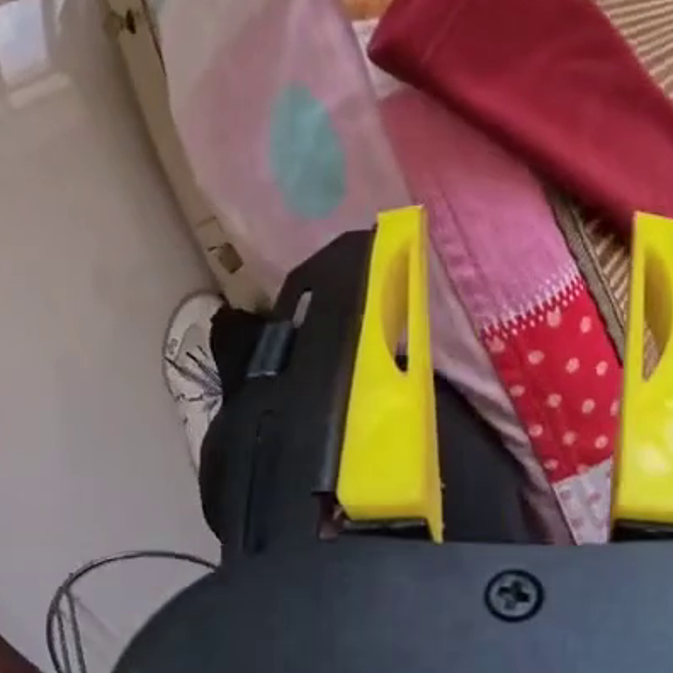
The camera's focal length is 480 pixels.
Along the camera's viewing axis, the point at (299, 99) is twenty centimetres out.
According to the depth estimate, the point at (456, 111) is eighteen centimetres from the camera.
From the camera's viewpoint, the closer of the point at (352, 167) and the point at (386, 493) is the point at (386, 493).
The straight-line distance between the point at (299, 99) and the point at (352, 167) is four centimetres.
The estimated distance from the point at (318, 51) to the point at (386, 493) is seventeen centimetres.
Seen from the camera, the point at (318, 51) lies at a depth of eighteen centimetres.
